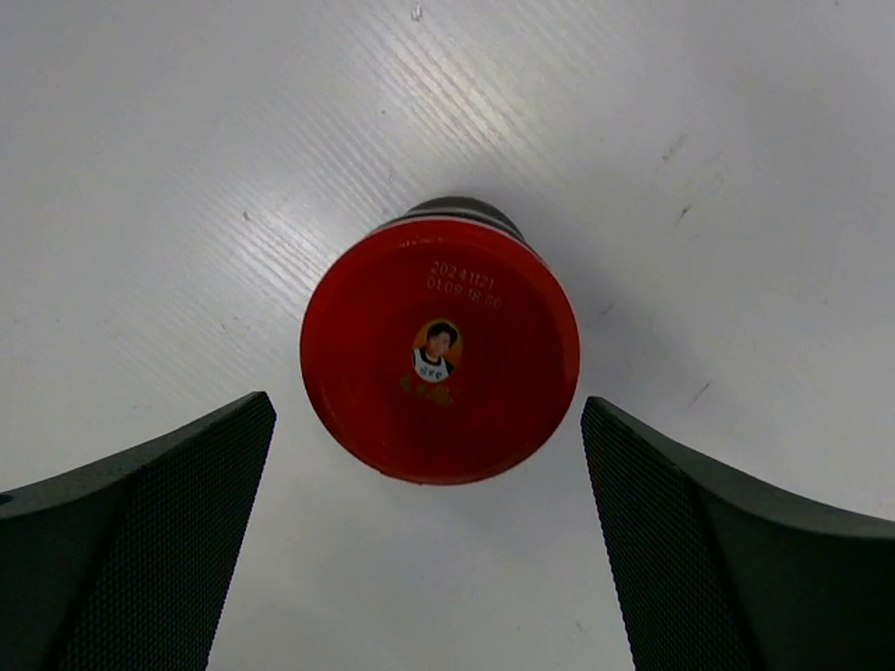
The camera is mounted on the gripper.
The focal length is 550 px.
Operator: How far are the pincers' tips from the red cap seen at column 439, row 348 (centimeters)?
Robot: around 2.9cm
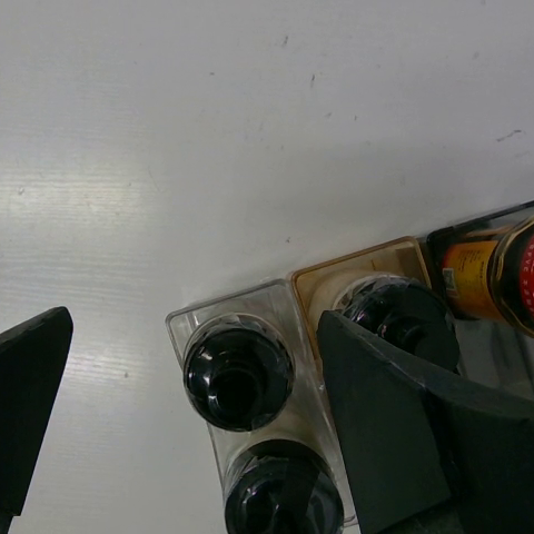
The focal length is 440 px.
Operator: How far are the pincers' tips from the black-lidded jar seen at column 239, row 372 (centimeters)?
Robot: around 7.1cm
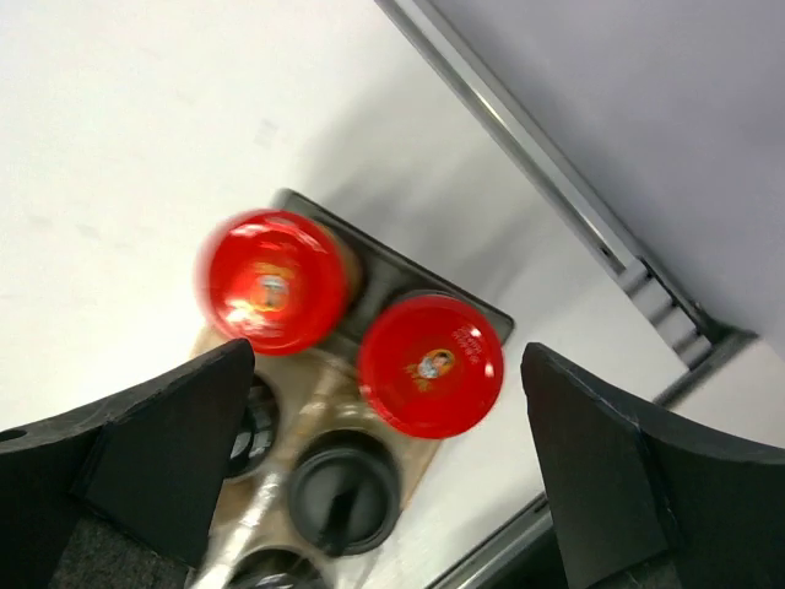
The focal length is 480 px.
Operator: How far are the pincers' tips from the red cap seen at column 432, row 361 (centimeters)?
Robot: around 7.2cm
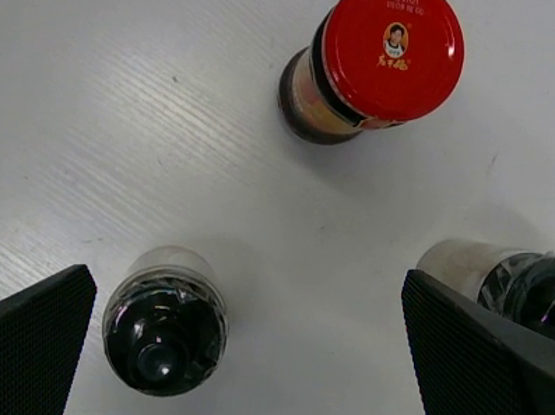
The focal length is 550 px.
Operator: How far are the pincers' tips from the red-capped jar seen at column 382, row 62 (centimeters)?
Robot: around 13.8cm
